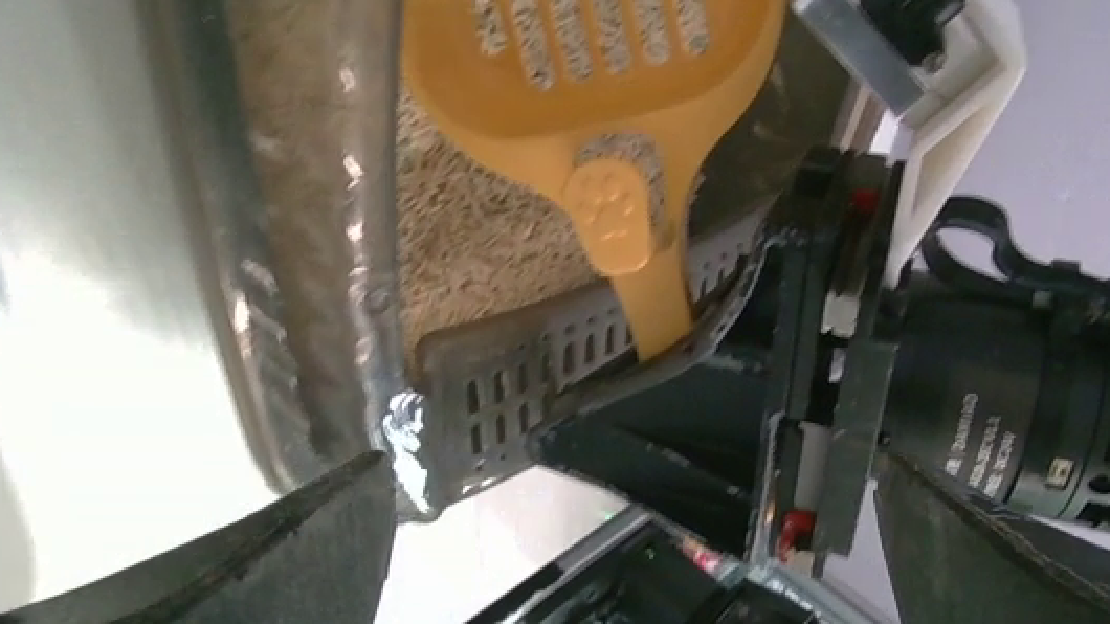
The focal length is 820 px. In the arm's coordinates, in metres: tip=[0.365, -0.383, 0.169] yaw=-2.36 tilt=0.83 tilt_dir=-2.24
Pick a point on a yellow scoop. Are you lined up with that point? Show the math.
Yellow scoop: at (593, 7)
Going straight down, the gripper lands at: (411, 310)
Offset right in the image: about 0.073 m
Offset up in the image: about 0.042 m
Image right, in the arm's axes = (cos(yaw), sin(yaw)) = (cos(-2.36), sin(-2.36)) = (-0.710, -0.704)
Image up, in the arm's axes = (-sin(yaw), cos(yaw)) = (0.704, -0.710)
Move = offset right * image right + offset up * image up = 0.073 * (-0.710, -0.704) + 0.042 * (0.704, -0.710) = (-0.022, -0.081) m
Goal = tip + move = (0.365, -0.383) + (-0.022, -0.081) = (0.343, -0.464) m
Length of the move = sqrt((-0.022)^2 + (-0.081)^2) = 0.084 m
Lined up (within 0.02 m)? 0.084 >= 0.02, so no
